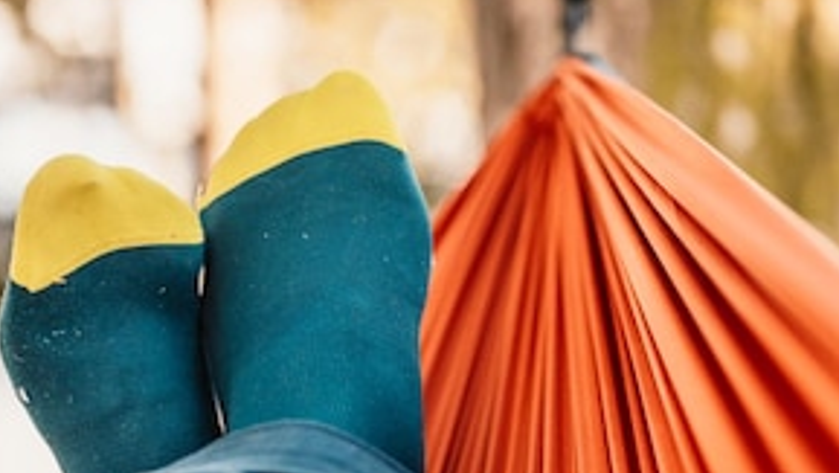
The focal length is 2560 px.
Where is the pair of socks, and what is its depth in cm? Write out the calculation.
Pixel: (222, 294)
Opposite edges: (13, 381), (425, 207)
Apparent size = √((425 − 13)² + (381 − 207)²) = 447 px
Physical size ≈ 20.0 cm
Distance = focal length × physical size ÷ apparent size = 2560 × 20.0 ÷ 447 = 114.5 cm
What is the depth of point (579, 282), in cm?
108.4
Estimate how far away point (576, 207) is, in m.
1.11
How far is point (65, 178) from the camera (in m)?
1.19
